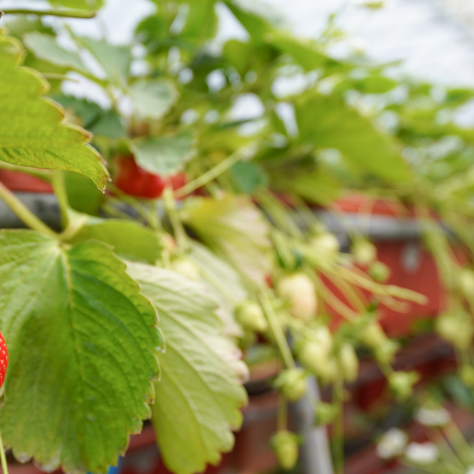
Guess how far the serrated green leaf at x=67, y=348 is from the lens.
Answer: The depth of the serrated green leaf at x=67, y=348 is 250 mm.
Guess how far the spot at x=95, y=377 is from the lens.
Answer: The depth of the spot at x=95, y=377 is 247 mm.
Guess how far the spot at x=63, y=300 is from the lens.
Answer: The depth of the spot at x=63, y=300 is 254 mm.
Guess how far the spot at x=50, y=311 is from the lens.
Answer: The depth of the spot at x=50, y=311 is 254 mm.
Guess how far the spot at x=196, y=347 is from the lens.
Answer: The depth of the spot at x=196, y=347 is 271 mm.
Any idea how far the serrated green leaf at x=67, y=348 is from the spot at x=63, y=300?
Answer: The serrated green leaf at x=67, y=348 and the spot at x=63, y=300 are 16 mm apart.
